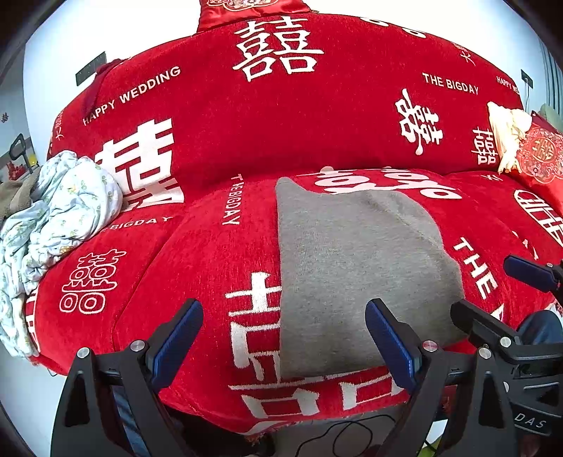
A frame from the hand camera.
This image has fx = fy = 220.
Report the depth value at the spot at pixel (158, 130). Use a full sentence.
From where the picture was taken, the spot at pixel (158, 130) is about 51.8 cm away.

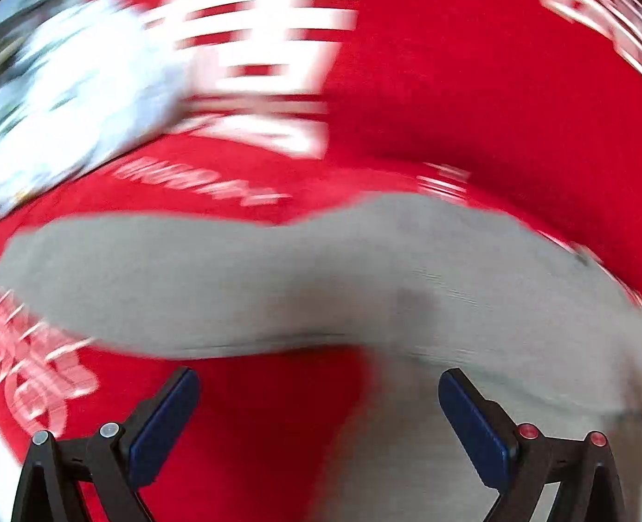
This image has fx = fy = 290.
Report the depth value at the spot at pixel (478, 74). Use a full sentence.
From where the picture was taken, the spot at pixel (478, 74) is about 22.1 cm away.

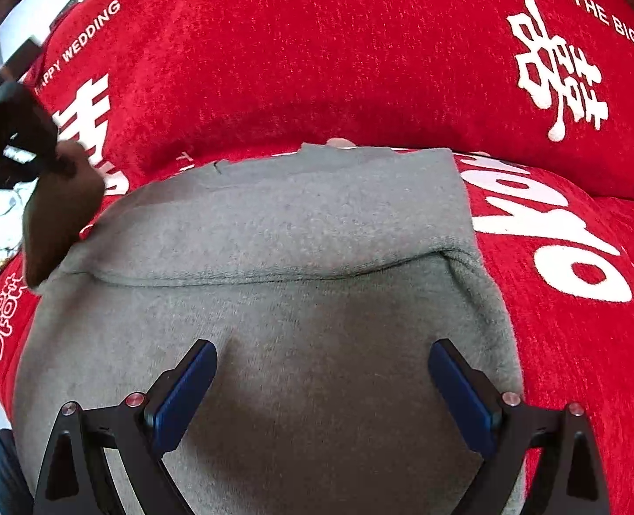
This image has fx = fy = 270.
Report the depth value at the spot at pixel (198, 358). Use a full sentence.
From where the picture was taken, the spot at pixel (198, 358) is about 9.5 cm away.

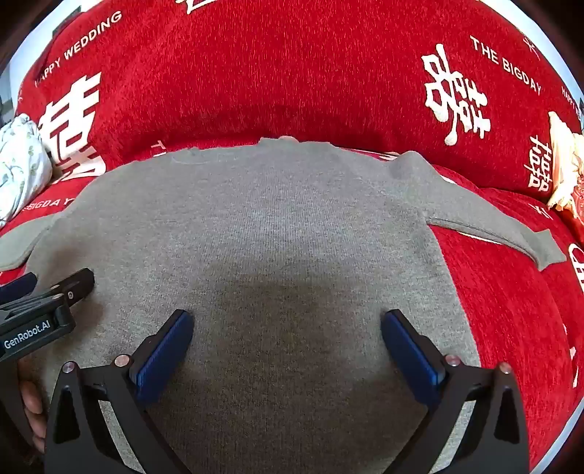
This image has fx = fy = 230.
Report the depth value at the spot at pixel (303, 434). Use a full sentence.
From where the picture was taken, the spot at pixel (303, 434) is about 7.0 cm away.

